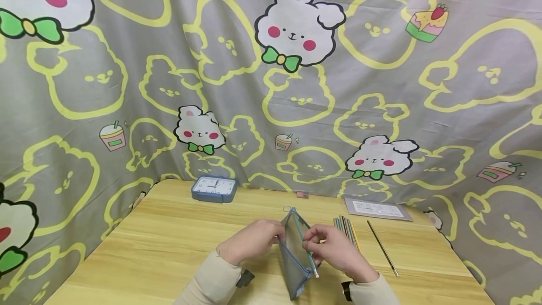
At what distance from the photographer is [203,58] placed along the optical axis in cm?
47.1

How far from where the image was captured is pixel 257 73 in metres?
0.519

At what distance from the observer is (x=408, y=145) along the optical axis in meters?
0.599

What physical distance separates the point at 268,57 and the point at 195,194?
0.527 metres

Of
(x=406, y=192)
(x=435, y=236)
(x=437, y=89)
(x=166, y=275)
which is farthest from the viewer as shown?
(x=406, y=192)

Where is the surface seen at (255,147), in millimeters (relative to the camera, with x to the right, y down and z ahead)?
(-51, -20, 661)

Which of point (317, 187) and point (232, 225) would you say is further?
point (317, 187)

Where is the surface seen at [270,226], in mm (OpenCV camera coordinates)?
(-1, 174, 422)

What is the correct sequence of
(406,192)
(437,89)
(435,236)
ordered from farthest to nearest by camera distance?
(406,192), (435,236), (437,89)

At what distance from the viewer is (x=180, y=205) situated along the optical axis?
66.3 centimetres

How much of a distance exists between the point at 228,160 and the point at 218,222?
23.7 cm

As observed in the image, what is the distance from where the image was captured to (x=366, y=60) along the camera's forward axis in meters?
0.488

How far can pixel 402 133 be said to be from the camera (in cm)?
59.6

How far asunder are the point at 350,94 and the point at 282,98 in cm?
18.7

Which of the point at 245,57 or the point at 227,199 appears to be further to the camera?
the point at 227,199

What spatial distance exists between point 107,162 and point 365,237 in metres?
0.769

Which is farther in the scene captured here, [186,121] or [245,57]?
[186,121]

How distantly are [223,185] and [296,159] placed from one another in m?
0.290

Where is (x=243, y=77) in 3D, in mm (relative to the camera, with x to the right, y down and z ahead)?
(-74, -228, 534)

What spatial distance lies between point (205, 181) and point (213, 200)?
0.097 metres

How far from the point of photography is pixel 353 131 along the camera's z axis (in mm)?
601

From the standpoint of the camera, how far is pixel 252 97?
1.855 ft

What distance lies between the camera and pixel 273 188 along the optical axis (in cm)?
76.7
